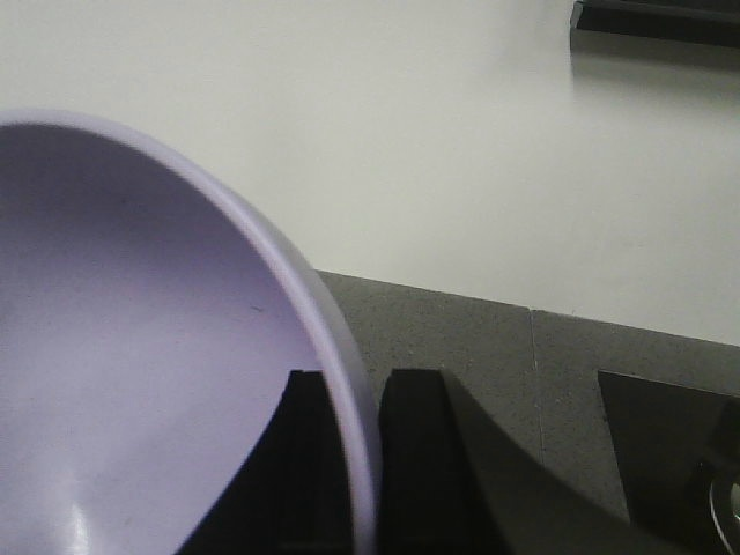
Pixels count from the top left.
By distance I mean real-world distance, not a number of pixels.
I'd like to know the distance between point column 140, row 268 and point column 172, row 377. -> approx. 31 mm
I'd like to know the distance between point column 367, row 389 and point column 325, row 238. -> approx. 599 mm
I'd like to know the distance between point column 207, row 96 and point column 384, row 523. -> approx. 633 mm
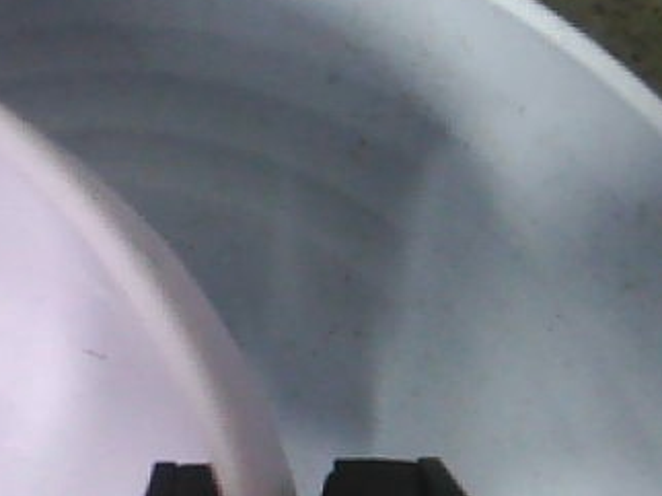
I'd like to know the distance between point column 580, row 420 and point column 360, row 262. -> approx. 36 mm
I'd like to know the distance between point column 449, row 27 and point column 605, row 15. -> approx. 31 mm
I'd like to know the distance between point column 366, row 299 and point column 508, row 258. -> approx. 21 mm
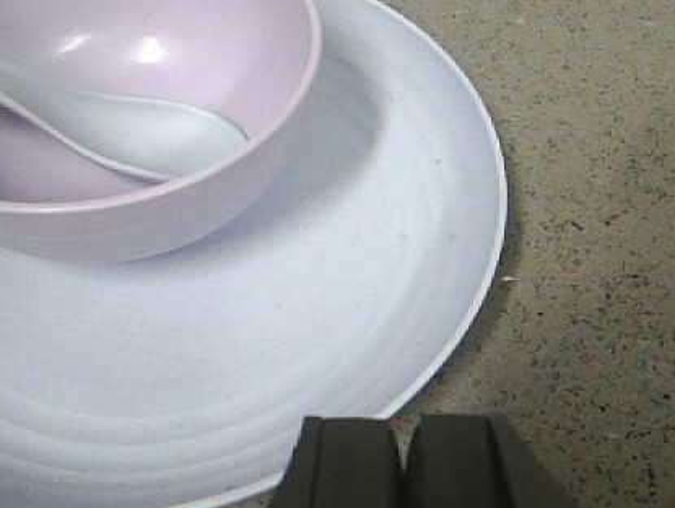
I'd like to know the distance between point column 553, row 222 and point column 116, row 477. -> approx. 163 mm
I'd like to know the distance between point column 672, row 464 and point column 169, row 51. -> approx. 218 mm
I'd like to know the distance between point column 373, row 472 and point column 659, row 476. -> approx. 159 mm
